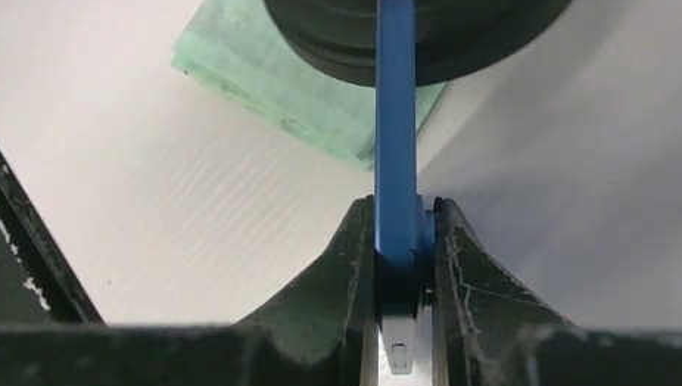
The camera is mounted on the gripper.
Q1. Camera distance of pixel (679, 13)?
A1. 23.2 cm

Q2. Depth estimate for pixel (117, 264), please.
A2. 33.5 cm

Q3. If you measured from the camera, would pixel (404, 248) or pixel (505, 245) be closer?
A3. pixel (404, 248)

